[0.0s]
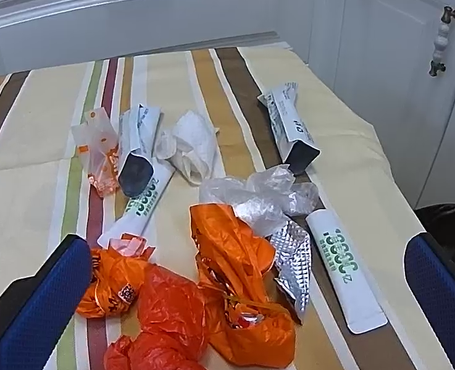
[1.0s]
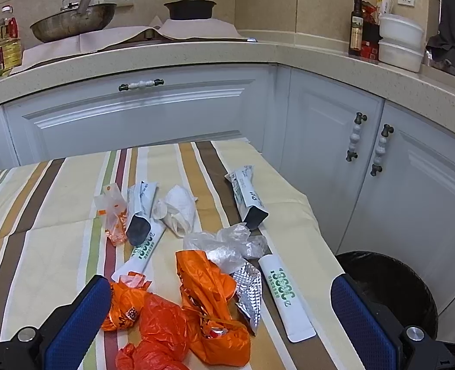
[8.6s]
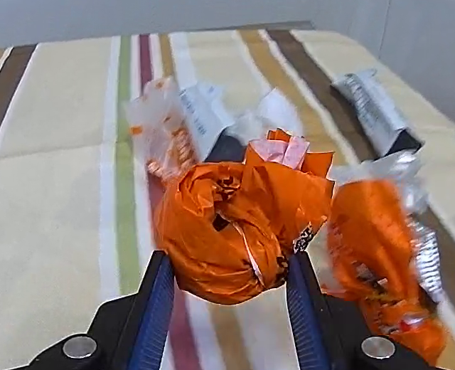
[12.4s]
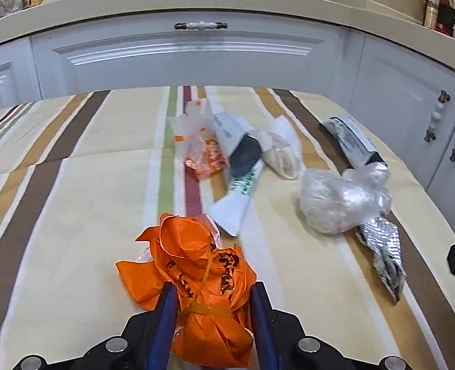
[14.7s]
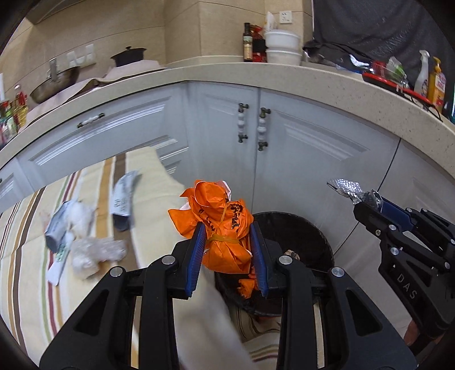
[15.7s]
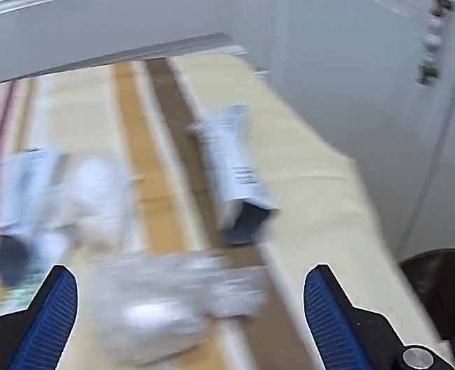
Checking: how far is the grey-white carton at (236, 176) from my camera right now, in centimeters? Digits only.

22.7

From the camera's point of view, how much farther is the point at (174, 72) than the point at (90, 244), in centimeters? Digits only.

17.8

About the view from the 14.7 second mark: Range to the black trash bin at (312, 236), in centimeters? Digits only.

39.9

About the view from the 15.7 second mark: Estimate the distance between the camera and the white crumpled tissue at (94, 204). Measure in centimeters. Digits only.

21.9

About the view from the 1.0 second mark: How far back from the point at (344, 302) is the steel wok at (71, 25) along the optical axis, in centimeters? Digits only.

51.6

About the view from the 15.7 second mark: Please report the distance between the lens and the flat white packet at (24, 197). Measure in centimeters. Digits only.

21.3

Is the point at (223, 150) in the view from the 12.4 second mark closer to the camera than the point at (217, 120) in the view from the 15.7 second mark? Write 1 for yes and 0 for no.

1

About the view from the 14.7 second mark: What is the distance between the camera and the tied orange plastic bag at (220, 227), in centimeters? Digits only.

11.2

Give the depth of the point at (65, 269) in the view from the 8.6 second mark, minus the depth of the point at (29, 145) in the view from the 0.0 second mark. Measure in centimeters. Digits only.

-11.5

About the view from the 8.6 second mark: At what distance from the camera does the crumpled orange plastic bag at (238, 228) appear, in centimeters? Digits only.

11.3

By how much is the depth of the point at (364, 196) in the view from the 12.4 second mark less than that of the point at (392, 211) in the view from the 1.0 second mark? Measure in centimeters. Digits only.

32.2

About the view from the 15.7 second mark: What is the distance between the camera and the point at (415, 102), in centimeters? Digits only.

55.4

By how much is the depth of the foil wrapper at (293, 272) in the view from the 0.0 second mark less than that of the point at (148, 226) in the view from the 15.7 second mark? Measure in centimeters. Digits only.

3.3

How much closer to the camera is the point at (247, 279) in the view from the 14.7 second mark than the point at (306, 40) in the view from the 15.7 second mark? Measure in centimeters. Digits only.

35.7

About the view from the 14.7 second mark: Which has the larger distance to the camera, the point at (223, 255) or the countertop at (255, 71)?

countertop at (255, 71)

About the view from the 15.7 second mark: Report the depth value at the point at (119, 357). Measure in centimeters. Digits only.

18.0

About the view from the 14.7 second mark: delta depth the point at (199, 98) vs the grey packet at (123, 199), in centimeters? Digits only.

41.2

